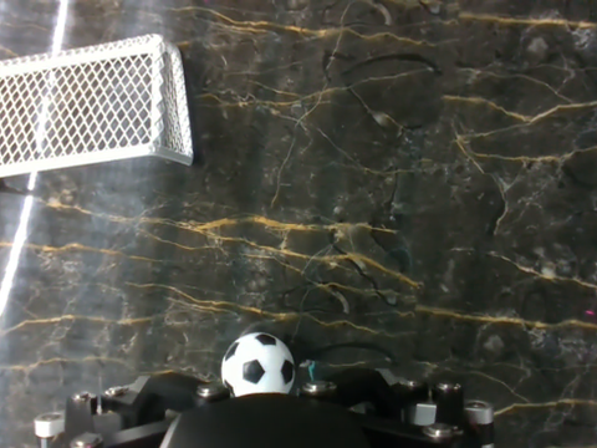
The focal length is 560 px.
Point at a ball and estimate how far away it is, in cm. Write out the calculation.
Pixel: (258, 367)
Opposite edges: (222, 366), (293, 361)
Size in the image = √((293 - 222)² + (366 - 361)²) = 71 px
Real size ≈ 3.3 cm
Depth = focal length · real size / size in the image = 560 · 3.3 / 71 = 26.0 cm
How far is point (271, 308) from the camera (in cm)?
29.1
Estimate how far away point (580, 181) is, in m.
0.273
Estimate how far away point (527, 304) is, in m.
0.276
